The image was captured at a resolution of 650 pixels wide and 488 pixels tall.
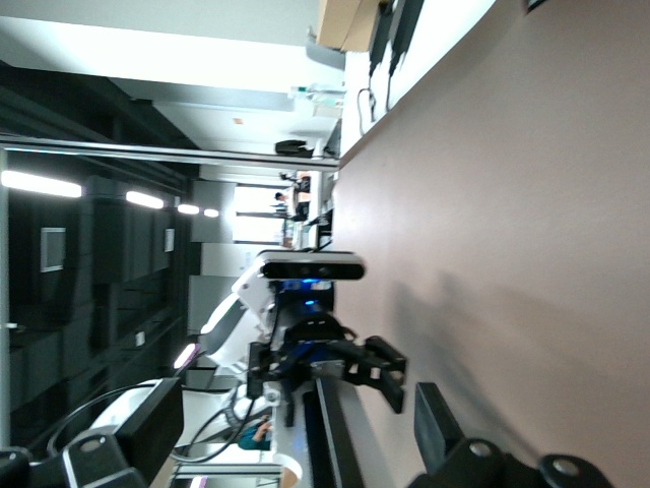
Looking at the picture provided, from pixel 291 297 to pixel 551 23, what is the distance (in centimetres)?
30.1

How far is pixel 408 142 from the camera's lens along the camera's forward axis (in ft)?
2.019

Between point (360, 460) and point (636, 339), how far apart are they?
0.536ft

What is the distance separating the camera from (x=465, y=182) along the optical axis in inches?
16.00

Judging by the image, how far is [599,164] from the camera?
23.0 centimetres

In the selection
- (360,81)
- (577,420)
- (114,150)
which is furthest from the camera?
(114,150)

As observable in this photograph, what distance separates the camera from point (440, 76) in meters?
0.494

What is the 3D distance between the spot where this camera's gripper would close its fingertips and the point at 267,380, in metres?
0.171

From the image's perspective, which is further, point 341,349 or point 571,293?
point 341,349

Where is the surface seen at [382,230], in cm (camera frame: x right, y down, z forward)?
(10.3, -2.9, 74.2)

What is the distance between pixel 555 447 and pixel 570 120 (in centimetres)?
21.5

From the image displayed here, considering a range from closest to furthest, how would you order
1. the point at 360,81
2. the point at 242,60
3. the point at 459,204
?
the point at 459,204, the point at 360,81, the point at 242,60

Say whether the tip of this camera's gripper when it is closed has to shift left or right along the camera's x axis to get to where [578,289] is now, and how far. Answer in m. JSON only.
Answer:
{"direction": "right", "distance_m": 0.166}

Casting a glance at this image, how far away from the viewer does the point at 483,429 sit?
0.340 m

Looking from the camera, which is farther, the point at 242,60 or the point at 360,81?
the point at 242,60

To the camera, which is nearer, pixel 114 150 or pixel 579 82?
pixel 579 82

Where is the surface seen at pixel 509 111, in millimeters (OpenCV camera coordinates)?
(154, -114, 332)

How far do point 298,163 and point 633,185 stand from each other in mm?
1263

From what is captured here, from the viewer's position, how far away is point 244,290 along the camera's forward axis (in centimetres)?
39.3

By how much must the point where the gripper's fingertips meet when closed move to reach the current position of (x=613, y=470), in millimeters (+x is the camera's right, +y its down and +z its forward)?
(164, 60, 45)

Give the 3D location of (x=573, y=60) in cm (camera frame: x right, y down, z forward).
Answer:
(16.3, -12.3, 25.8)

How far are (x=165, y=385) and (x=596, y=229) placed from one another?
0.796 ft

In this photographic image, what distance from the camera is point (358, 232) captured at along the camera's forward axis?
985 millimetres

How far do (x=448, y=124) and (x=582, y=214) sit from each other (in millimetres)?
252

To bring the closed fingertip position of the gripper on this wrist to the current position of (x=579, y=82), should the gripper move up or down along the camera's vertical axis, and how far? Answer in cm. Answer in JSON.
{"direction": "up", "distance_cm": 16.5}

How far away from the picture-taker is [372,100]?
910mm

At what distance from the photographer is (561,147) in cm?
26.5
